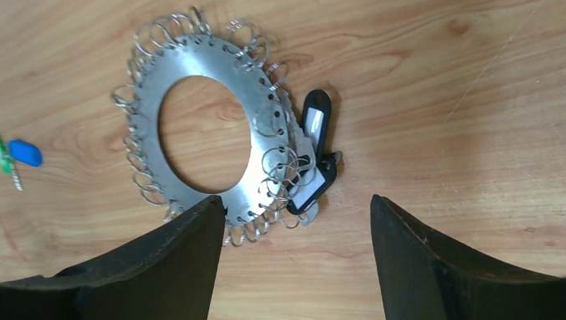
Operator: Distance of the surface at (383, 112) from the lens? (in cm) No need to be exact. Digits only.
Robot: 20
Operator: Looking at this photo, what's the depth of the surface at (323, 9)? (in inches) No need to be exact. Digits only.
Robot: 8
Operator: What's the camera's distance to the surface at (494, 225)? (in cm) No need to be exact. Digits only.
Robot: 19
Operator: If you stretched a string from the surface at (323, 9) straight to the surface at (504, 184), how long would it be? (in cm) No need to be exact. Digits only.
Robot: 14
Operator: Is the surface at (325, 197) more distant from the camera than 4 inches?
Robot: Yes
